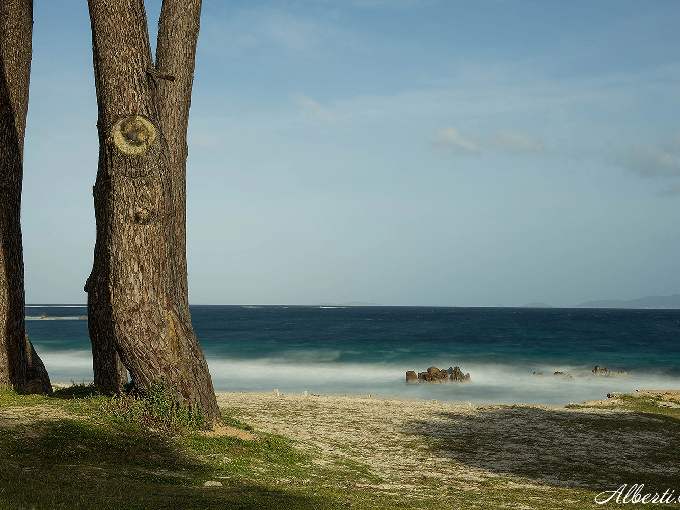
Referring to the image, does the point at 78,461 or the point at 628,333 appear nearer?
the point at 78,461

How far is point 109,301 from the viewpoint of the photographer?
7.19m

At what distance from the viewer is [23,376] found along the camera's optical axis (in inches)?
367

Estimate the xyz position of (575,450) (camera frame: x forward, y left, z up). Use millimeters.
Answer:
(9501, -4154, -3454)

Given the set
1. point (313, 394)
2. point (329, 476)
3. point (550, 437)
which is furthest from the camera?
point (313, 394)

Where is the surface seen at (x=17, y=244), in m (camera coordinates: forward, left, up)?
(9.35, 5.52, 0.18)

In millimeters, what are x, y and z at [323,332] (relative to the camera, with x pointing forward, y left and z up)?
(67030, 2071, -9597)

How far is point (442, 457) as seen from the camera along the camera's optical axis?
28.6 ft

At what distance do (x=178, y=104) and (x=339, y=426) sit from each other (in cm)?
668

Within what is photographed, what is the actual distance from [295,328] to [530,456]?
217 ft

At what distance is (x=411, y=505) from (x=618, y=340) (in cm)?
5905

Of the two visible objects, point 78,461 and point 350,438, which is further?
point 350,438

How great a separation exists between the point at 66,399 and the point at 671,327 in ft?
278

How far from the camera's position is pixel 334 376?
31.9 m

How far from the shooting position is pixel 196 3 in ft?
27.2

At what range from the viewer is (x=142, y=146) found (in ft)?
22.6

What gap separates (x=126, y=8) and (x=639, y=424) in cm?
1262

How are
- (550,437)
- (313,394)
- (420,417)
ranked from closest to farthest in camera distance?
(550,437), (420,417), (313,394)

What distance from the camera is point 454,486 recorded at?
6.86 metres

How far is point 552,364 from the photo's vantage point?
3741 cm

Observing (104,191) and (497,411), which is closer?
(104,191)

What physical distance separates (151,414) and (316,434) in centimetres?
339

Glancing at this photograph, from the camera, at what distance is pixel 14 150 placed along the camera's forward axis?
931 centimetres
